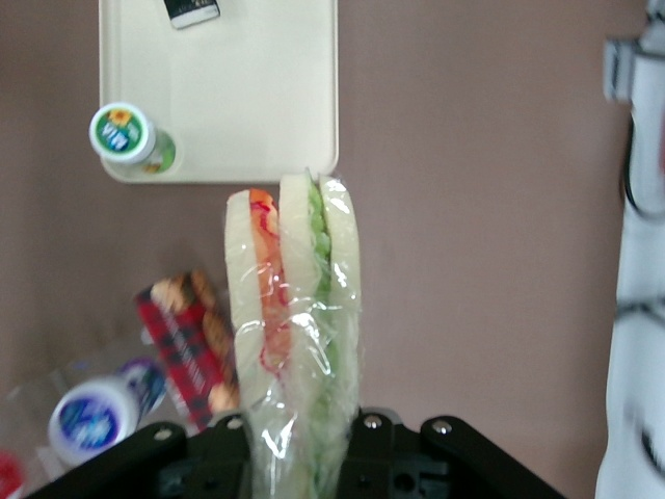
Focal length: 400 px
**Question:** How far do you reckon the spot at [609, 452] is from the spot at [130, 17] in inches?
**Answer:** 30.2 inches

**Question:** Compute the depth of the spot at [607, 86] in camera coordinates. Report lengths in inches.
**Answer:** It's roughly 19.2 inches from the lens.

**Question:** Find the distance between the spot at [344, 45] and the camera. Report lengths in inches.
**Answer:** About 18.5 inches.

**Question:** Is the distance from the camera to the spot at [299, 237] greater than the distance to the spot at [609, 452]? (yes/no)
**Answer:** no

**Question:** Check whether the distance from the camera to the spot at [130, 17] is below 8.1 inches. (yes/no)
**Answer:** no

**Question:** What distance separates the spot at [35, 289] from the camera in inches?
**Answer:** Looks like 17.7 inches.

